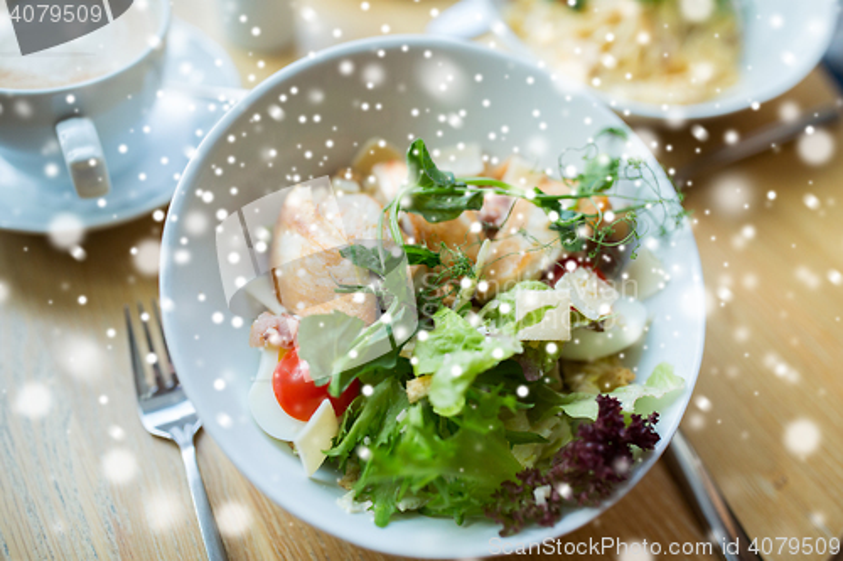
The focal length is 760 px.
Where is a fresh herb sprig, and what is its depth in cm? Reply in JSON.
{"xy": [560, 209], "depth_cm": 30.9}
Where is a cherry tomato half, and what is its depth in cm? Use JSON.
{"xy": [306, 390], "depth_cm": 29.1}
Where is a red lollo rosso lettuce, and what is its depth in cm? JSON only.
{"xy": [575, 470], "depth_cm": 26.7}
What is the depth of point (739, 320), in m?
0.369
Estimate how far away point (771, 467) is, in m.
0.339
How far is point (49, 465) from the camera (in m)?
0.313
